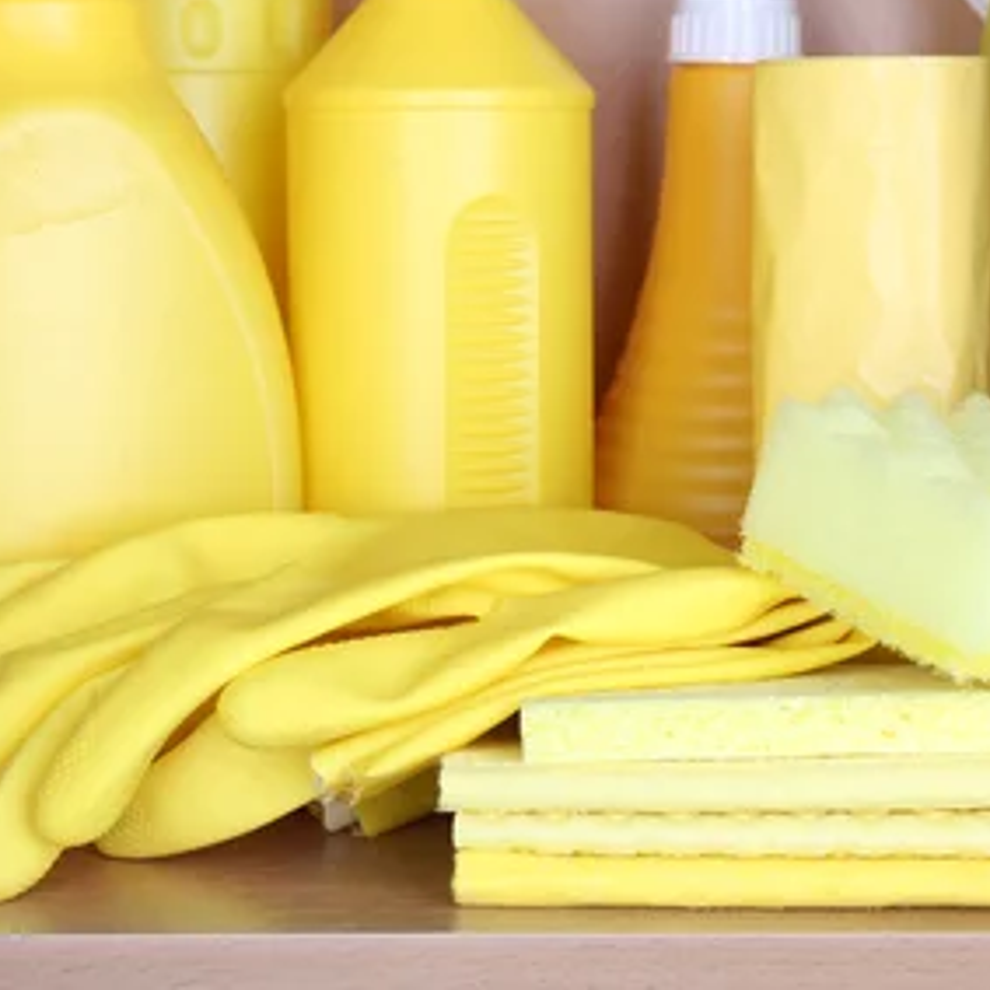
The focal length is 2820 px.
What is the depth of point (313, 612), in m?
0.69
